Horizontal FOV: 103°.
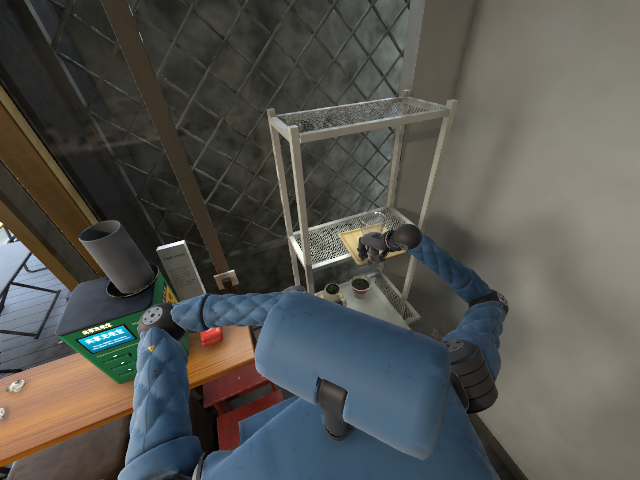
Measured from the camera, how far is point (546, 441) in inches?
42.49

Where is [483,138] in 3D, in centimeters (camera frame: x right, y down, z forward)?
(61.7, -38.3, 96.8)

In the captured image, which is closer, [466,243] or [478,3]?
[478,3]

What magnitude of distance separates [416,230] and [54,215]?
3.196 feet

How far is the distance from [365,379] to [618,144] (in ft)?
2.947

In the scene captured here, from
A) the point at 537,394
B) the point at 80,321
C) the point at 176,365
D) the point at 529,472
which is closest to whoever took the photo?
the point at 176,365

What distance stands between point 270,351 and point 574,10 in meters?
1.065

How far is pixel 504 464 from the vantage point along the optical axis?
1.334 metres

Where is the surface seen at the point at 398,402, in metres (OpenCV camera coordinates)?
(0.071, 0.147, 0.232)

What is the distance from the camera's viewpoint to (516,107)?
83.7 centimetres

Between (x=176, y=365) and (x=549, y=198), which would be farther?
(x=549, y=198)

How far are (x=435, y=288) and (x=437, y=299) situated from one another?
6.9cm

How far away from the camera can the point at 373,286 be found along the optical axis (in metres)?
1.390

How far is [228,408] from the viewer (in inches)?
59.22

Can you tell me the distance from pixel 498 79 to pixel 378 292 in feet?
3.271

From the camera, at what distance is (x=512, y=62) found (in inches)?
31.97

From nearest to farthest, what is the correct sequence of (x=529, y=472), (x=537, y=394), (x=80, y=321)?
(x=80, y=321) → (x=537, y=394) → (x=529, y=472)

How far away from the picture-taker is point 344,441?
0.340 m

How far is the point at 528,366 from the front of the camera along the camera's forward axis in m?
1.060

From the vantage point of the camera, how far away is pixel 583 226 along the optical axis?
760mm

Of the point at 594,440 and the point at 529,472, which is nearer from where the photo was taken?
the point at 594,440

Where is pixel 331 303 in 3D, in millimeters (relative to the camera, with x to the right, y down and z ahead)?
(14, 79, 319)

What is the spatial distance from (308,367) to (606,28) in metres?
1.006
